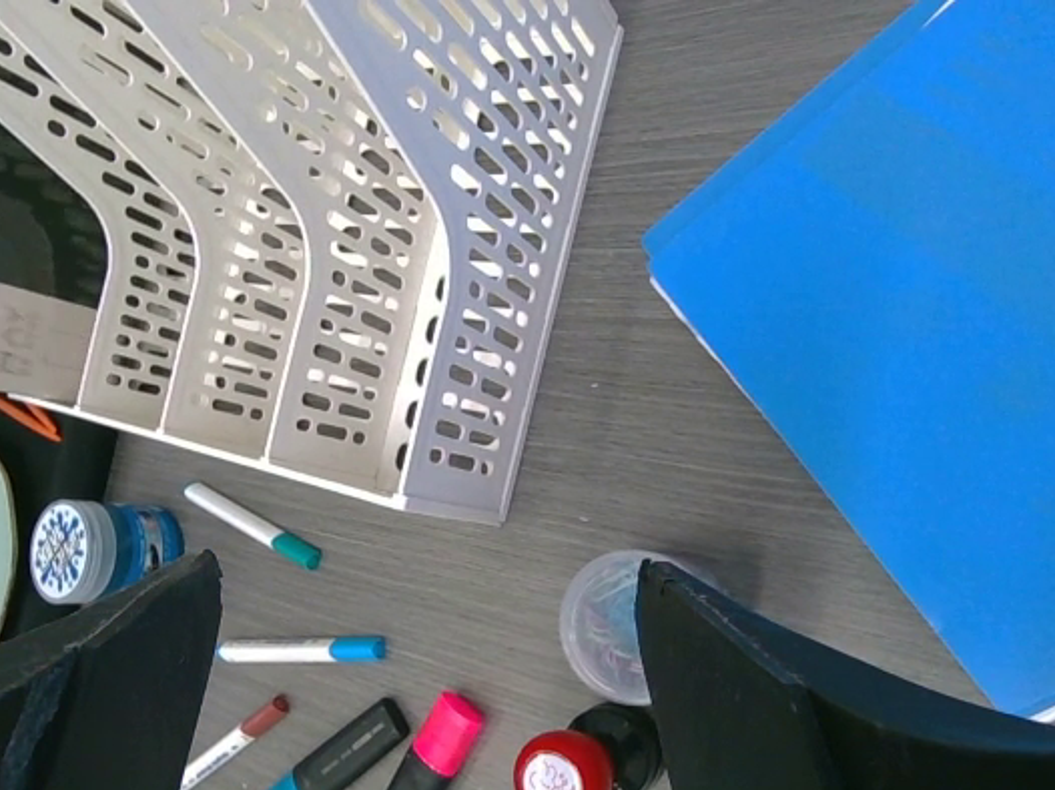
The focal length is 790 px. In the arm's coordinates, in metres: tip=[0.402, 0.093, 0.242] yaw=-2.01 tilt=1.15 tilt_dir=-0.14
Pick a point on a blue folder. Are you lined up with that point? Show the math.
Blue folder: at (871, 269)
Spot straight below the gripper: (710, 605)
Gap right in the image: about 0.073 m
Gap up in the image: about 0.132 m
Image right, in the arm's axes = (cos(yaw), sin(yaw)) = (cos(-2.01), sin(-2.01)) = (-0.425, -0.905)
Image up, in the arm's axes = (-sin(yaw), cos(yaw)) = (0.905, -0.425)
Move = gap right * image right + gap up * image up = 0.073 * (-0.425, -0.905) + 0.132 * (0.905, -0.425) = (0.088, -0.122) m
New position = tip + move = (0.402, 0.093) + (0.088, -0.122) = (0.490, -0.029) m
Distance to move = sqrt(0.088^2 + (-0.122)^2) = 0.150 m
Lined up (within 0.02 m)? 0.150 >= 0.02, so no
